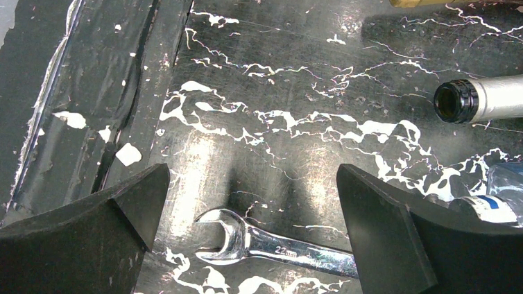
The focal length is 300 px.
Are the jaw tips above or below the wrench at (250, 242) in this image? Above
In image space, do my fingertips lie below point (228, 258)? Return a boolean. False
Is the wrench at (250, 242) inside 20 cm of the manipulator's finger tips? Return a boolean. True
